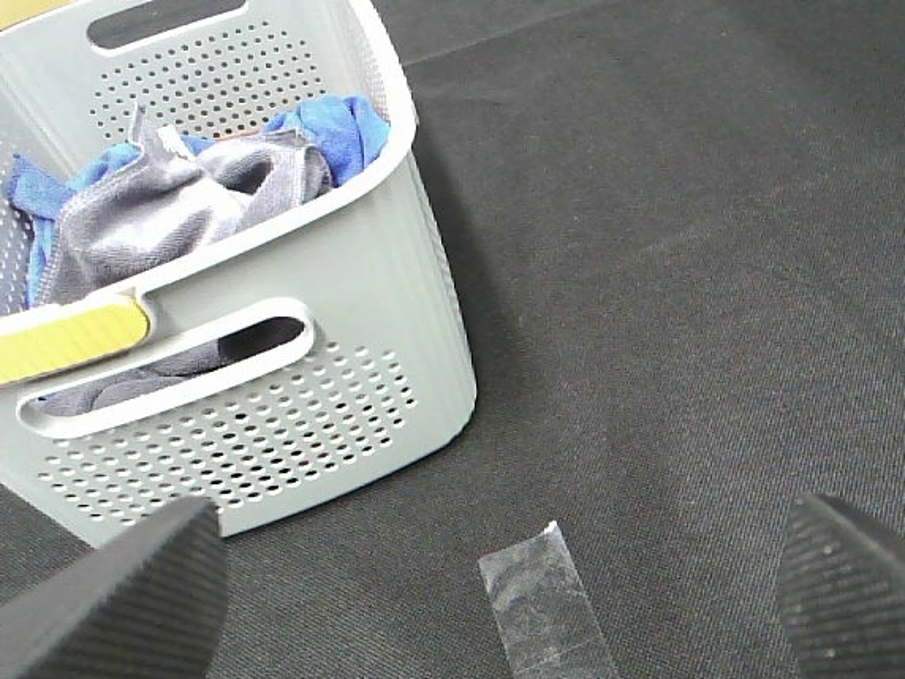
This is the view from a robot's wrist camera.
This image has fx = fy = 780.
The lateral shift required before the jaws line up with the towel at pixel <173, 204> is 17.3 centimeters left.
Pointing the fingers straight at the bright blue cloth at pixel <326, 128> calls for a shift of 11.0 centimeters left and 2.3 centimeters up.
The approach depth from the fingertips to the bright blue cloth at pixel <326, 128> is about 43.1 centimeters.
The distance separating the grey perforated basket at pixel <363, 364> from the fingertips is 24.7 centimeters.
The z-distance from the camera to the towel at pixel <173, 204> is 42.4 centimeters.
